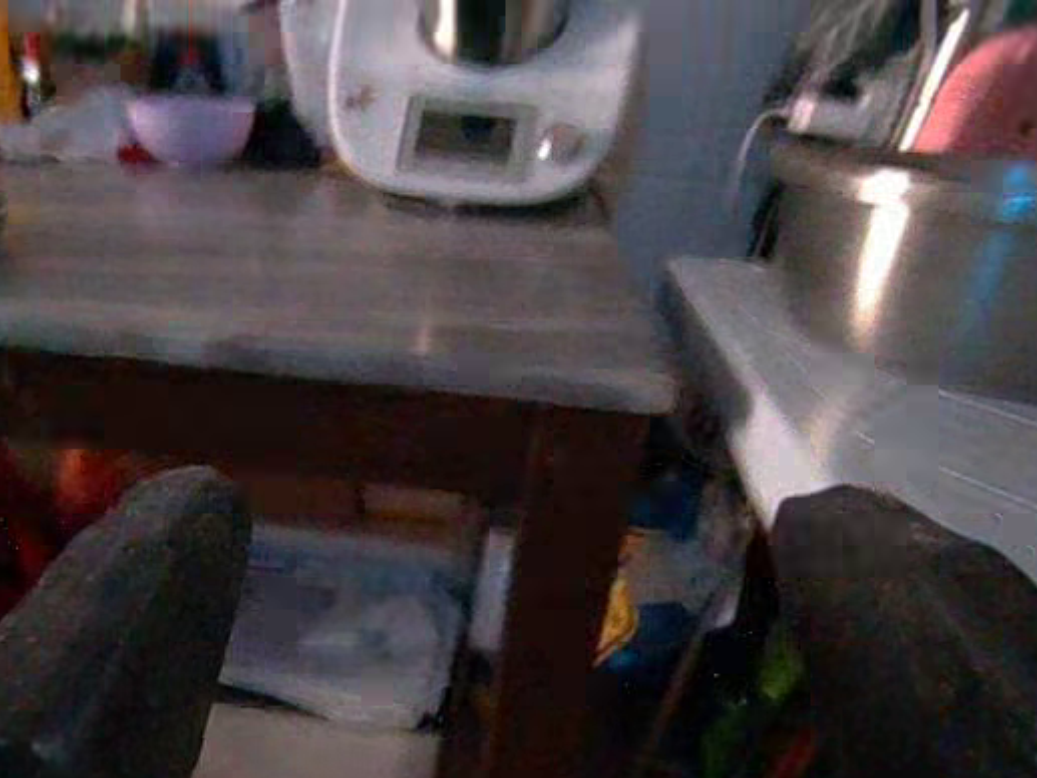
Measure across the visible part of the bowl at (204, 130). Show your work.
Real size ≈ 12.6 cm
Opposite edges: (133, 130), (251, 130)
Size in the image = 251 − 133 = 118 px
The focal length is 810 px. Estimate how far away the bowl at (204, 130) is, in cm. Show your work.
Distance from the camera = focal length × real size / size in the image = 810 × 12.6 / 118 = 86.5 cm
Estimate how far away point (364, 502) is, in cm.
110.5
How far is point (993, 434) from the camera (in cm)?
38.3
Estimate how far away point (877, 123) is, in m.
0.713
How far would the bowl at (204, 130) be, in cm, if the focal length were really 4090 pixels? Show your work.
Distance from the camera = focal length × real size / size in the image = 4090 × 12.6 / 118 = 436.7 cm
